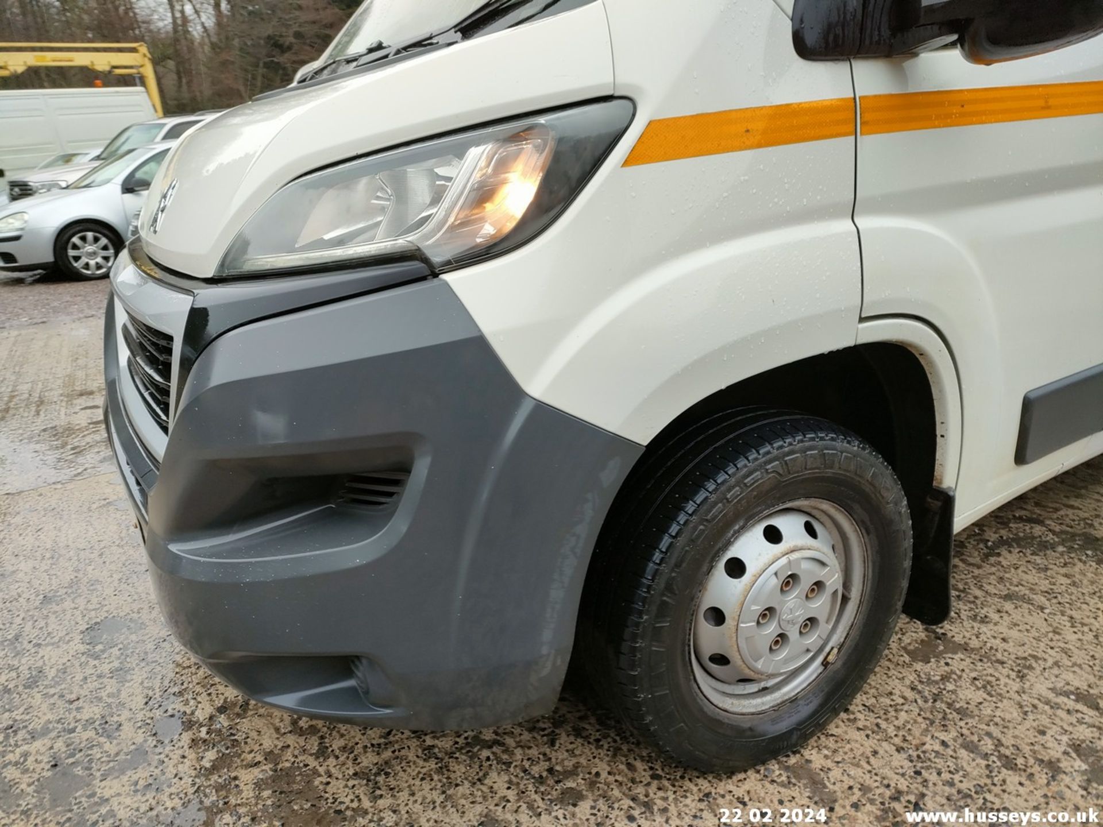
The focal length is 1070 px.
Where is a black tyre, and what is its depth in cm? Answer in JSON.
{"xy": [744, 586], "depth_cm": 190.7}
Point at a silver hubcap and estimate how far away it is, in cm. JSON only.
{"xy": [778, 606], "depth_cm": 195.8}
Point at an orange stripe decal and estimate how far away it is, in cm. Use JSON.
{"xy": [744, 129], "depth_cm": 166.7}
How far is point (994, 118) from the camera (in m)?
1.930
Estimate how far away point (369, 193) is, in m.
1.601
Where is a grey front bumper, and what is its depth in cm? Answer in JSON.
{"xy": [400, 563], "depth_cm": 159.8}
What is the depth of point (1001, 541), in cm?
288.9
